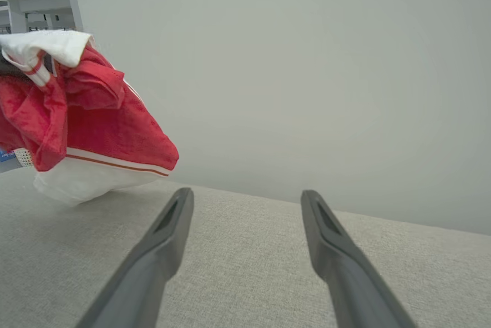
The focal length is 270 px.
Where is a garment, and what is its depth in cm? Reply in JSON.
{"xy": [82, 123], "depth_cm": 27.8}
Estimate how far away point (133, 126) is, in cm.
28.7
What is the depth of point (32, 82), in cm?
23.0
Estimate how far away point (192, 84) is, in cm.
62.2
